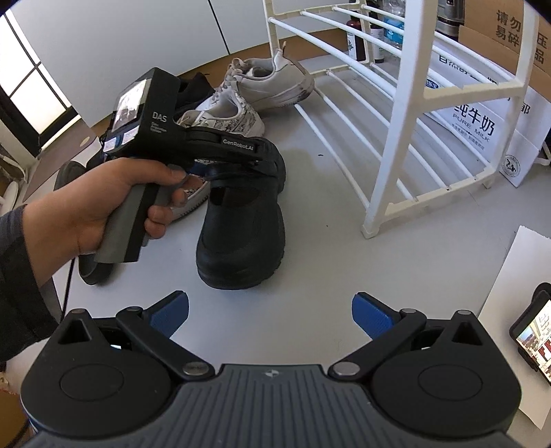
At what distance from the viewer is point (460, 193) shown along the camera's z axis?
0.331 m

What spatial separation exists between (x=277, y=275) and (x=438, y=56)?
463mm

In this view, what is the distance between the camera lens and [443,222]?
0.320m

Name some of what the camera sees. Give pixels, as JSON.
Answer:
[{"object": "phone", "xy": [532, 338]}]

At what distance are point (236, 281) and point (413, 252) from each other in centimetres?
23.7

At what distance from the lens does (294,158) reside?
0.433m

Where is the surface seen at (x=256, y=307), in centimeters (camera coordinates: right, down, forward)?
(-2.0, 8.8, 33.1)

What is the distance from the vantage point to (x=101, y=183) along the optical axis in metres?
0.184

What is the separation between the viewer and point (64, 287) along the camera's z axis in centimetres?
45.8

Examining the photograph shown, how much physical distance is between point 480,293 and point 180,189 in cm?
39.9

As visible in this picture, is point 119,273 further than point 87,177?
Yes

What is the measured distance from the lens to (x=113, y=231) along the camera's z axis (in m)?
0.201

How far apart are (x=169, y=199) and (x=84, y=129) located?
1.117 m

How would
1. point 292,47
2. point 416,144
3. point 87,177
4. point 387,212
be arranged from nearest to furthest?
point 87,177 < point 387,212 < point 416,144 < point 292,47

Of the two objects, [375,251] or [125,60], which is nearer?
[375,251]

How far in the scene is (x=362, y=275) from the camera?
0.319 metres

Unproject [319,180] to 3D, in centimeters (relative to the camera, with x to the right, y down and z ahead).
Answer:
(7.5, -9.5, 39.9)

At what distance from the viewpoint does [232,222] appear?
32.1 cm
